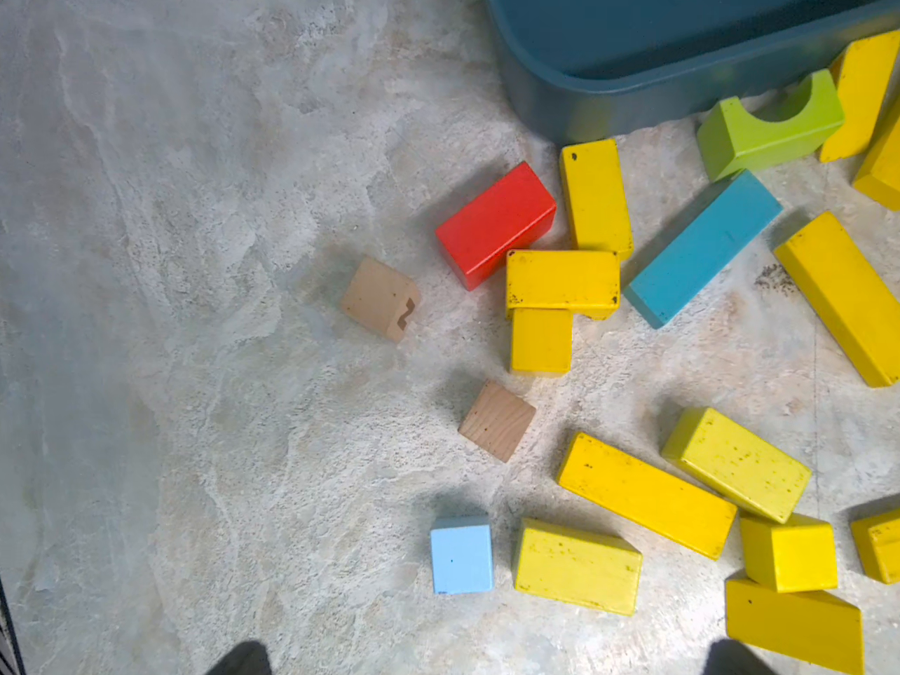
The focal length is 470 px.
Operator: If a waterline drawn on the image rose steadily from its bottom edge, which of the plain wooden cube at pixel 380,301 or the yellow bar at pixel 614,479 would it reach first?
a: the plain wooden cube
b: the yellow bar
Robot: b
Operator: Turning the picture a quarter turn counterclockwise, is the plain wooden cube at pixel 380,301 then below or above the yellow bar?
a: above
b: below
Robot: b
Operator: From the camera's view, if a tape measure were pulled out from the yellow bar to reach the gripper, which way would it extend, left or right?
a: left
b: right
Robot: a
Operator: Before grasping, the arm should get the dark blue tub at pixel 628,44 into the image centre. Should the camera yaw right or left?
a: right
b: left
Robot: a
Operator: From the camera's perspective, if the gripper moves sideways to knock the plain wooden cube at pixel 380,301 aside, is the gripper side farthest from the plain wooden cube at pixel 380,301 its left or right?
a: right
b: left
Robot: a
